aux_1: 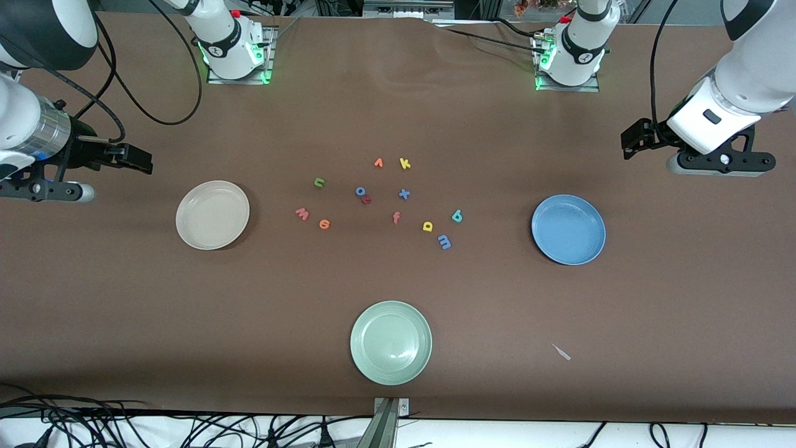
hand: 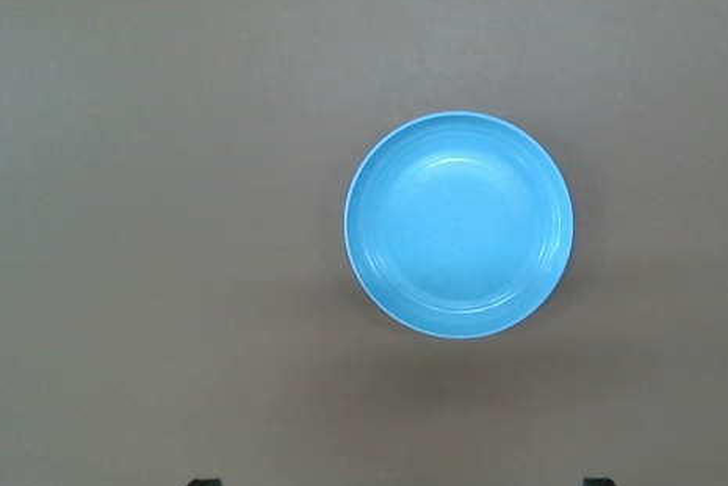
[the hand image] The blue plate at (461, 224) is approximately 20 centimeters in width.
